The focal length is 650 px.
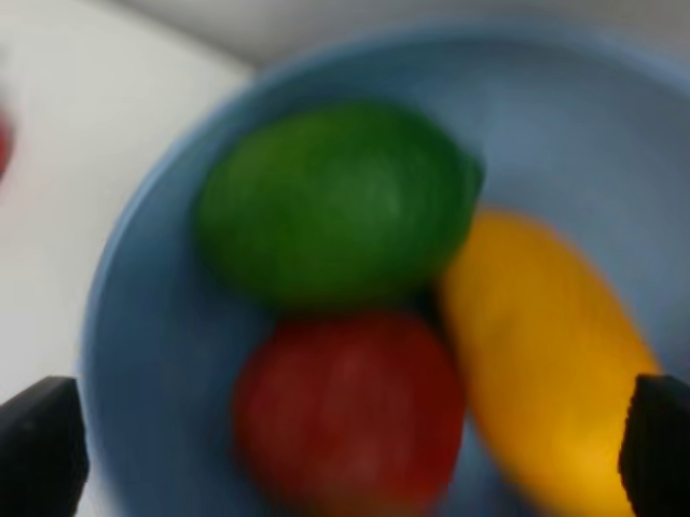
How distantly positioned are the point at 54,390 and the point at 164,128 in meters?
0.194

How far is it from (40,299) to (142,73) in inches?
4.16

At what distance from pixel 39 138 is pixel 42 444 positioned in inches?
8.59

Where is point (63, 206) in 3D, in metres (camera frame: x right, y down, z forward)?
(-0.119, -0.022, 0.277)

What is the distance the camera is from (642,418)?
0.117m

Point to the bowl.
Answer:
(603, 139)

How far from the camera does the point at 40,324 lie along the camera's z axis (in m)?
0.265

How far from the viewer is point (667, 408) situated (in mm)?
109

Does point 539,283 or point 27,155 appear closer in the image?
point 539,283

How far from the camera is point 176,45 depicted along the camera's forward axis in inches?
11.50

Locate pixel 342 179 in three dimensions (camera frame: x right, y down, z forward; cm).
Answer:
(-0.1, -2.1, 17.1)

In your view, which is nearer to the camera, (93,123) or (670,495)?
(670,495)

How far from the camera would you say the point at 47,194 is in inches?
10.96

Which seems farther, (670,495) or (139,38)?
(139,38)

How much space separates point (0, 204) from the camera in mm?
278

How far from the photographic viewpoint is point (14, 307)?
0.878 ft

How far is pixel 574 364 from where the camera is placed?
176 millimetres

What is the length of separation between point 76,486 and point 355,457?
0.081 m
